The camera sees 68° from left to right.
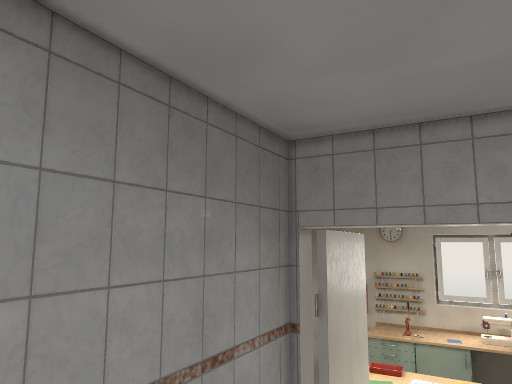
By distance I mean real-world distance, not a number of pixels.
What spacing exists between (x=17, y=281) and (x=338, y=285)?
4.431ft

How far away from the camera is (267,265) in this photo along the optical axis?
49.69 inches

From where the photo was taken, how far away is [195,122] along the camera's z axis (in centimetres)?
97.2

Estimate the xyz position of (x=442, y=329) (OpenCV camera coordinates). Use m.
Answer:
(2.308, 1.702, 4.709)

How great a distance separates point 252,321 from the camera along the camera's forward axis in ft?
3.793

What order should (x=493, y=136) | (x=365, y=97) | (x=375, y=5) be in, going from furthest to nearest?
(x=493, y=136) > (x=365, y=97) > (x=375, y=5)

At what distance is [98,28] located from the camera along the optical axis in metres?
0.702

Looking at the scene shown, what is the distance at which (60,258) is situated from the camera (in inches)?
24.85

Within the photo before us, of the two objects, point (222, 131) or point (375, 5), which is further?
point (222, 131)

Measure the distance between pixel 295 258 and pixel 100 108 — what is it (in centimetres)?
90.5

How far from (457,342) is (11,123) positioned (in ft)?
15.764

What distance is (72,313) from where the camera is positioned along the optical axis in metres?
0.644

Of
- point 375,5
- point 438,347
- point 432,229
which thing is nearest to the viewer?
point 375,5

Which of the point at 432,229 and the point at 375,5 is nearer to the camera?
the point at 375,5

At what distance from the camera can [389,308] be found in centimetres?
498.6

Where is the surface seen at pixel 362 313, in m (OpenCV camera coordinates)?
(0.588, 0.670, 2.099)

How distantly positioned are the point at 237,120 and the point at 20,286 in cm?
74.5

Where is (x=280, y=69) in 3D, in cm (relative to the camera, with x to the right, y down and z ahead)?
(5.6, -27.9, 86.6)

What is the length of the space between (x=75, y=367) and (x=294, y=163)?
1008 mm

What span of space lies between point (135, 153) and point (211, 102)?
1.070 feet

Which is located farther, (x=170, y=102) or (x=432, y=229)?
(x=432, y=229)

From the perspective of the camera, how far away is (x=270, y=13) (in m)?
0.654

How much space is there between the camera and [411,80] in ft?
3.027
